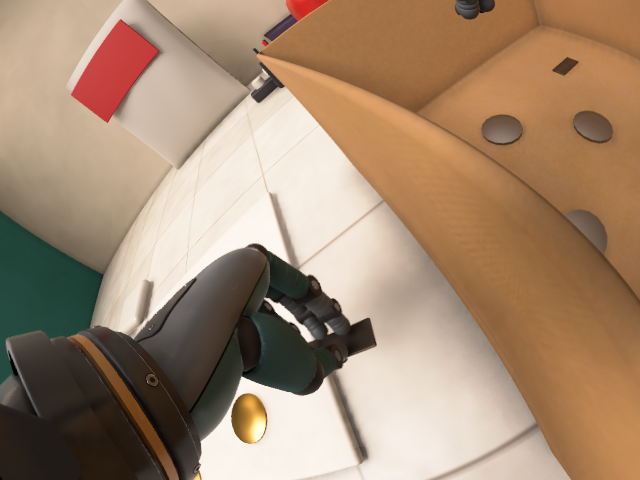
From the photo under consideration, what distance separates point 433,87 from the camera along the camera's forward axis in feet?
1.103

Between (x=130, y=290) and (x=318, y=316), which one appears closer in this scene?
(x=318, y=316)

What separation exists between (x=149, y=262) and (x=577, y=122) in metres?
1.212

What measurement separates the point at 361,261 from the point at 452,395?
0.179 metres

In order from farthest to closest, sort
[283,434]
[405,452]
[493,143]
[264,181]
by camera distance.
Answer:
[264,181] > [493,143] > [283,434] > [405,452]

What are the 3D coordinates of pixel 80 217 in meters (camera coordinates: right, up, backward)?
(-1.919, 0.180, -1.511)

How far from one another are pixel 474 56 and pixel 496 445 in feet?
1.667

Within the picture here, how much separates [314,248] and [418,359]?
20.5 centimetres

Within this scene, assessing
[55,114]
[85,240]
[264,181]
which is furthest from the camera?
[85,240]

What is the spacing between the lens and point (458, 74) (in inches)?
12.90

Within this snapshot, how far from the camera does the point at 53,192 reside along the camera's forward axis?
1.283m

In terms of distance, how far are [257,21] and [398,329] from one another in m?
1.696

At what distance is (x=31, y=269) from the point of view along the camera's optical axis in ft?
4.032

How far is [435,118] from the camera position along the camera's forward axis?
0.335 m

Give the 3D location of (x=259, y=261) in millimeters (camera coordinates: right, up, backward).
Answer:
(-29, -10, -126)

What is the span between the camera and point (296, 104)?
69.2 cm

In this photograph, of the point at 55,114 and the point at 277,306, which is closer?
the point at 277,306

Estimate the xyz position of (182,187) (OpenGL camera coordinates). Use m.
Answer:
(-0.613, 0.234, -1.061)

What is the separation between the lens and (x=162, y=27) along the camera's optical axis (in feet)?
2.546

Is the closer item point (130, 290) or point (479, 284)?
point (479, 284)

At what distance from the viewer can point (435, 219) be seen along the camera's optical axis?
74 mm

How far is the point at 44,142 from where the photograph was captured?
104.1cm

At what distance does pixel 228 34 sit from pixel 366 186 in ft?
4.907
